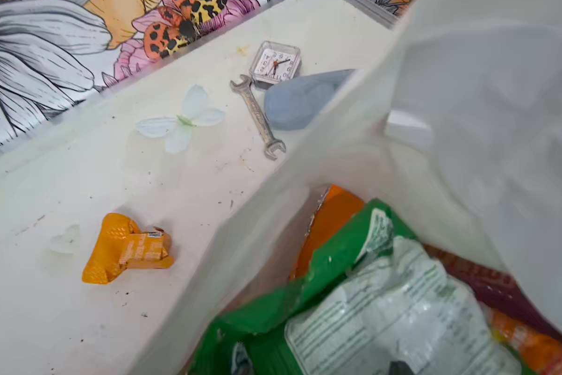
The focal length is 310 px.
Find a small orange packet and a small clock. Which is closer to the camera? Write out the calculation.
Small orange packet: pixel (126, 248), depth ≈ 32.2 cm
Small clock: pixel (276, 63), depth ≈ 43.5 cm
Comparison: 32.2 < 43.5
Closer to the camera: small orange packet
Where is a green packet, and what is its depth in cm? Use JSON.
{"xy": [376, 306], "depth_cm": 9.3}
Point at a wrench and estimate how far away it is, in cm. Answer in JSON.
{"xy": [242, 87], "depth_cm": 44.4}
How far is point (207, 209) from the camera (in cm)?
36.1
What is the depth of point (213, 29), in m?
0.541
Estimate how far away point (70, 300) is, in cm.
31.7
